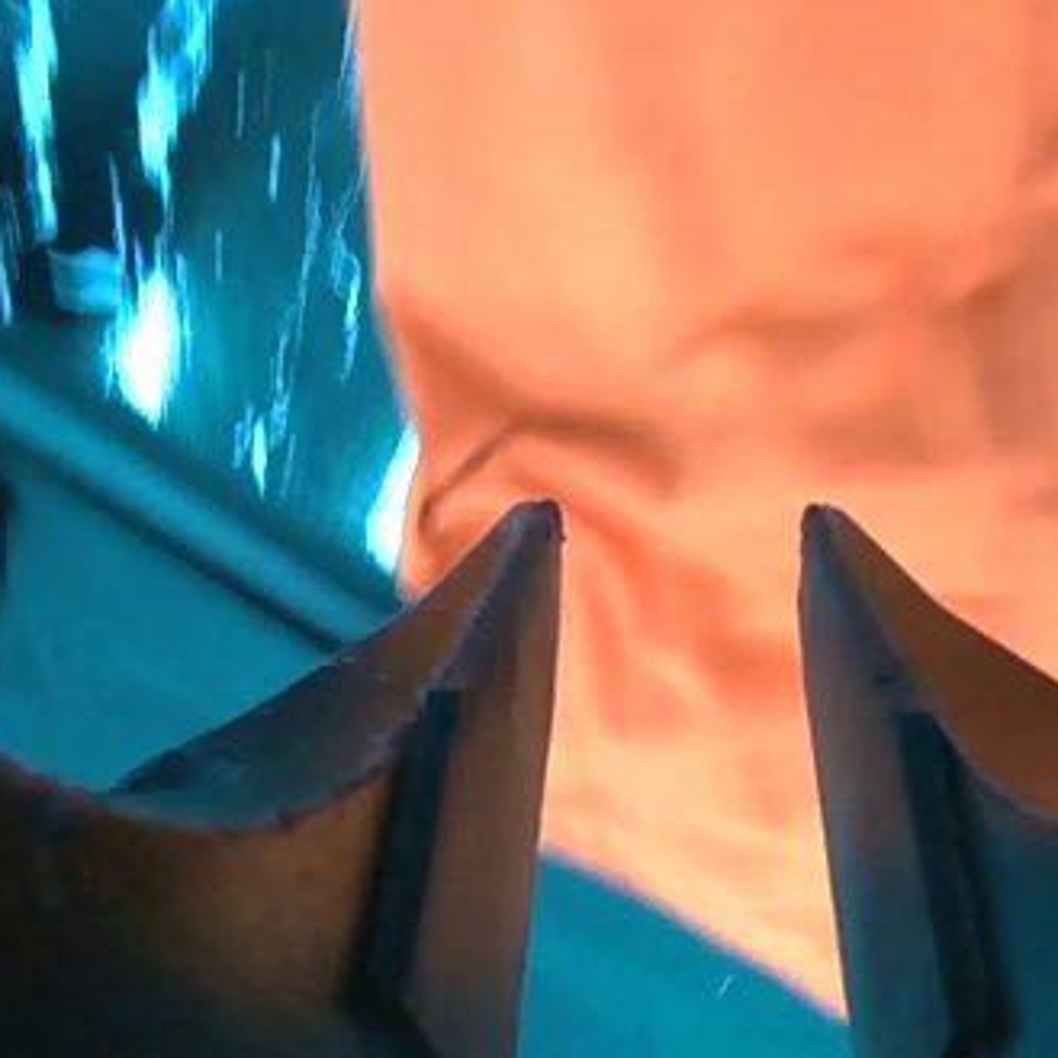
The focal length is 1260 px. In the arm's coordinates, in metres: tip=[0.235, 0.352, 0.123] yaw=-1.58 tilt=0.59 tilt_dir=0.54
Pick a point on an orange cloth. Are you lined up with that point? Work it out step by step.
Orange cloth: at (908, 1)
Spot straight below the gripper: (856, 288)
Error right in the image ~ 0.008 m
Error up in the image ~ 0.053 m
Image right, in the arm's axes = (cos(yaw), sin(yaw)) = (cos(-1.58), sin(-1.58)) = (-0.009, -1.000)
Image up, in the arm's axes = (-sin(yaw), cos(yaw)) = (1.000, -0.009)
Move = error right * image right + error up * image up = 0.008 * (-0.009, -1.000) + 0.053 * (1.000, -0.009) = (0.053, -0.008) m
Goal = tip + move = (0.235, 0.352) + (0.053, -0.008) = (0.288, 0.344) m
Length of the move = sqrt(0.053**2 + (-0.008)**2) = 0.054 m
Lined up (within 0.02 m)? 0.054 >= 0.02, so no
